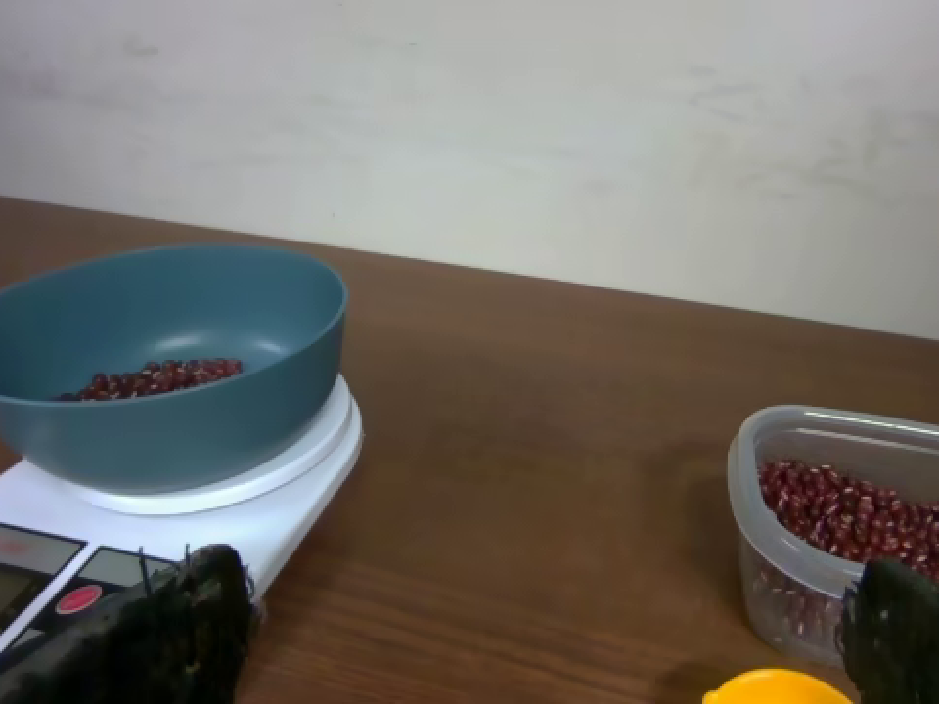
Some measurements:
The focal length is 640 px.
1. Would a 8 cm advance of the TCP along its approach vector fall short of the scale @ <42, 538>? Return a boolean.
true
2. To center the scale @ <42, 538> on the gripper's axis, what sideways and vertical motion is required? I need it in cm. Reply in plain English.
The sideways and vertical offset from the gripper's axis to the scale @ <42, 538> is 23.0 cm to the left and 12.1 cm down.
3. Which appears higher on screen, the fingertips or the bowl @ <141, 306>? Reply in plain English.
The bowl @ <141, 306> is higher in the image.
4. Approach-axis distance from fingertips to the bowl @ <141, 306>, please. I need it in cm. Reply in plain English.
The forward distance from the fingertips along the approach axis to the bowl @ <141, 306> is 26.9 cm.
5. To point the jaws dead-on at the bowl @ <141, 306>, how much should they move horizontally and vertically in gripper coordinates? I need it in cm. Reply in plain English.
In gripper coordinates, pointing the fingers straight at the bowl @ <141, 306> calls for a shift of 24.2 cm to the left and 5.7 cm down.
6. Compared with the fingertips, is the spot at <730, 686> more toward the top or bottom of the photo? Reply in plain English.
The spot at <730, 686> is nearer the bottom of the photo than the fingertips.
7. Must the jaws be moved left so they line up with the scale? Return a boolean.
true
